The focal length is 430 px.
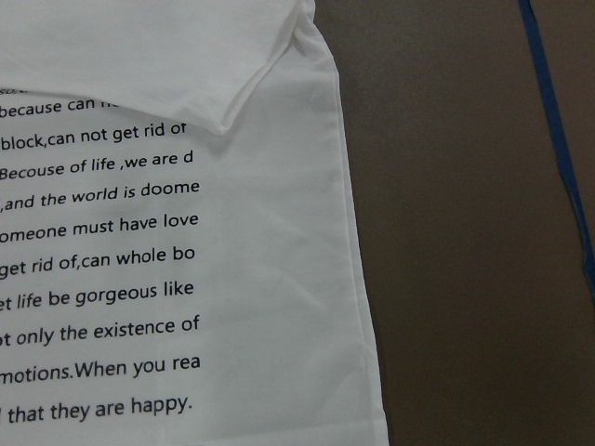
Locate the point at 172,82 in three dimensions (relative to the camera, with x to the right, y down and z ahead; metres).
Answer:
(-0.090, -0.099, 0.305)

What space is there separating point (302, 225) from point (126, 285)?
11.8cm

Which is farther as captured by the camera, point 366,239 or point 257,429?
point 366,239

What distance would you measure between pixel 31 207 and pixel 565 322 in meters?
0.347

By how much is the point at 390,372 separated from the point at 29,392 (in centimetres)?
21.5

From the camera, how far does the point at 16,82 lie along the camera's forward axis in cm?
31.3

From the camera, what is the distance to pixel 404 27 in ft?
1.043

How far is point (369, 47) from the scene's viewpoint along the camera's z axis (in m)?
0.315

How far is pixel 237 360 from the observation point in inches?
10.12

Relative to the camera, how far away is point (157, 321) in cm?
26.5

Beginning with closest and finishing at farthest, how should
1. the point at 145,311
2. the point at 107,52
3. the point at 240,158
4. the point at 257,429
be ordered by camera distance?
1. the point at 257,429
2. the point at 145,311
3. the point at 240,158
4. the point at 107,52

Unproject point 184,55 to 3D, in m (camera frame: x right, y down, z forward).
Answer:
(-0.083, -0.121, 0.312)

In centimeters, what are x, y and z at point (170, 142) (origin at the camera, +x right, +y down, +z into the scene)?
(-8.9, -5.5, 29.8)

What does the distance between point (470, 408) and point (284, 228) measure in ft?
0.501

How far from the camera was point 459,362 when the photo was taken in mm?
253

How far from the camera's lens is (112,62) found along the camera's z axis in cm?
31.2

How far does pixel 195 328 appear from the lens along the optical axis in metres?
0.263

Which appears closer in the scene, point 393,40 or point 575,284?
point 575,284

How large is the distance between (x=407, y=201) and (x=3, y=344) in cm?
26.9

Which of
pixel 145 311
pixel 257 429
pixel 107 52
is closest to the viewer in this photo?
pixel 257 429

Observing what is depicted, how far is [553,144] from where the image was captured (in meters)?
0.288

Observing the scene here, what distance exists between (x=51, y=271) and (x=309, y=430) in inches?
7.40
